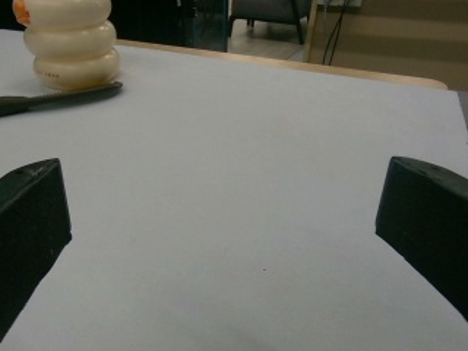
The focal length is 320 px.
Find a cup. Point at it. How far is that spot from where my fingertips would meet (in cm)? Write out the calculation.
Where the fingertips would meet: at (225, 199), depth ~ 11.2 cm
Cup: at (70, 44), depth ~ 33.9 cm
Forward = object depth - fingertip depth = 33.9 - 11.2 = 22.7 cm
Right of the fingertips ~ -14.7 cm
Down from the fingertips ~ -15.0 cm
Straight-line distance = sqrt(forward**2 + right**2 + down**2) = sqrt(22.7**2 + (-14.7)**2 + (-15.0)**2) = 30.9 cm
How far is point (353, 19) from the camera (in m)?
1.298
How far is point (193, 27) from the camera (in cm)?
162.7
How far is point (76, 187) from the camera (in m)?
0.221
